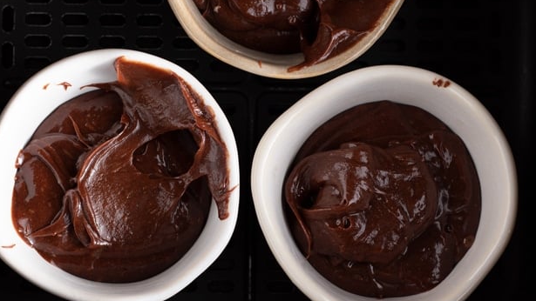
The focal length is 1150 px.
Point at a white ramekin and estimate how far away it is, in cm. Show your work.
Position in the image: (450, 115)
Edge pixels: (254, 167), (515, 206)
Size in pixels = √((515 − 254)² + (206 − 167)²) = 264 px
Physical size ≈ 9.0 cm
Distance = focal length × physical size / size in pixels = 1150 × 9.0 / 264 = 39.2 cm
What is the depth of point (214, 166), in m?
0.387
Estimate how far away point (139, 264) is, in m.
0.396
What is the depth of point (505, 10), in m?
0.428
